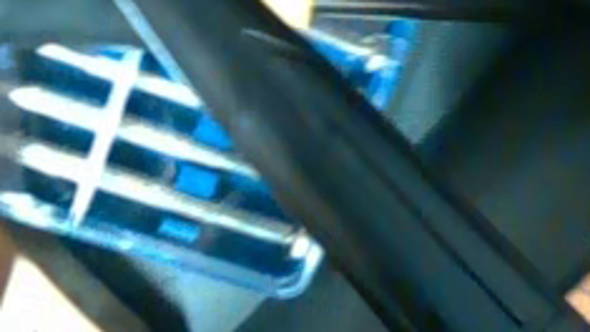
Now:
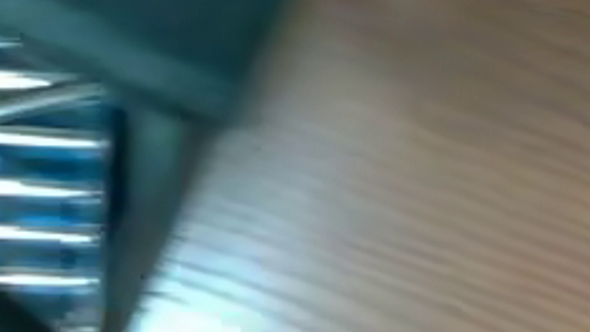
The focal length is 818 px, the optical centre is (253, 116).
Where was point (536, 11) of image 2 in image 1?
out of view
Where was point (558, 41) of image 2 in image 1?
out of view
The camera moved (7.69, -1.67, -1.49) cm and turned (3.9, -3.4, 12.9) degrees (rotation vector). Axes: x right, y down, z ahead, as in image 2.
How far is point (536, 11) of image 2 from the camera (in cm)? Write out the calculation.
In image 1: out of view, so can't triangulate
Depth: about 16.6 cm
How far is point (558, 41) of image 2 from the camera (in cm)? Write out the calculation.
In image 1: out of view, so can't triangulate
Depth: about 16.7 cm
